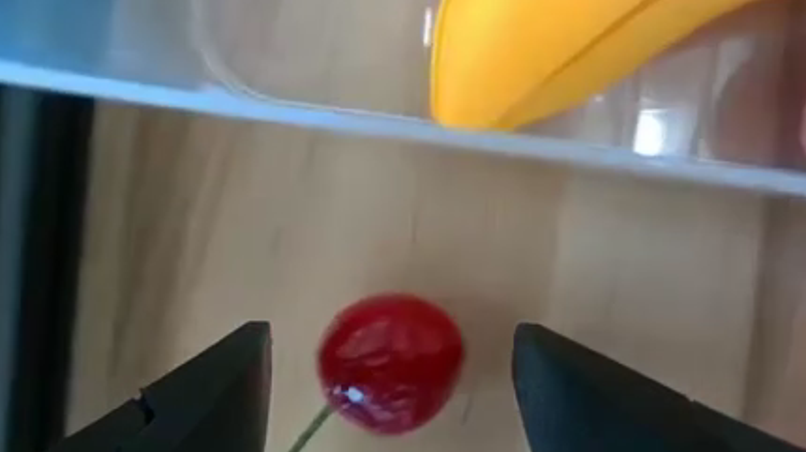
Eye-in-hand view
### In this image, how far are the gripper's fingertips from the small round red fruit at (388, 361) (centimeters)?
0.9 centimeters

